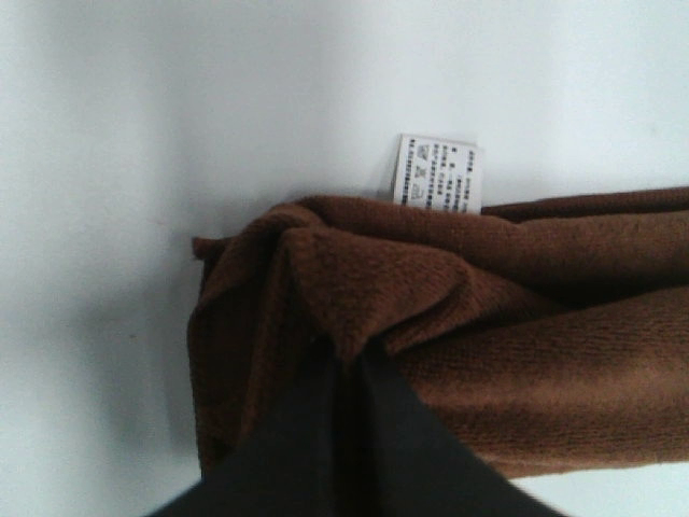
Operator: Where along the depth axis is the spot at x=490, y=395, counting from the camera, in inches?
Robot: The camera is 5.3 inches from the spot at x=490, y=395.
Operator: The spot at x=134, y=449 from the spot at x=648, y=430, distance, in inches?
Robot: 5.7 inches or so.
Operator: What is the distance between the camera and the spot at x=407, y=79, in inches?
Robot: Depth: 6.2 inches.
Operator: Can you tell how far the spot at x=482, y=487 is from the camera, in inches?
Robot: It's about 2.5 inches away.
Operator: What's the depth to the spot at x=648, y=430, in inches?
Robot: Depth: 5.8 inches.
Operator: From this vantage point, how far off is the spot at x=47, y=125, in inches?
Robot: Estimated at 5.3 inches.
Operator: At what distance from the camera does the spot at x=106, y=145 appear, in inches?
Robot: Maybe 5.4 inches.
